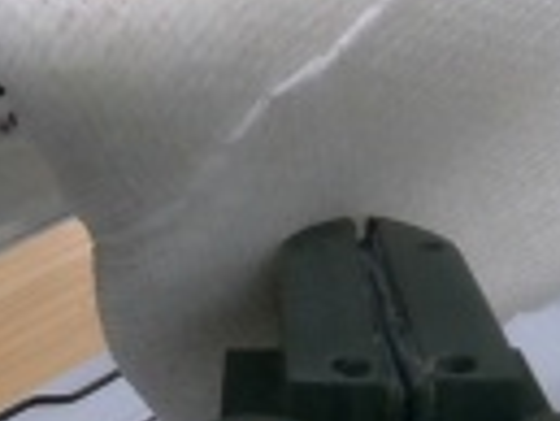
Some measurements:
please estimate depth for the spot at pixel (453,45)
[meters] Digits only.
0.120
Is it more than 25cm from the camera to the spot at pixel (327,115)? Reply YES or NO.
NO
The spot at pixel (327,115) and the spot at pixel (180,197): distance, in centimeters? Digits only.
2.1
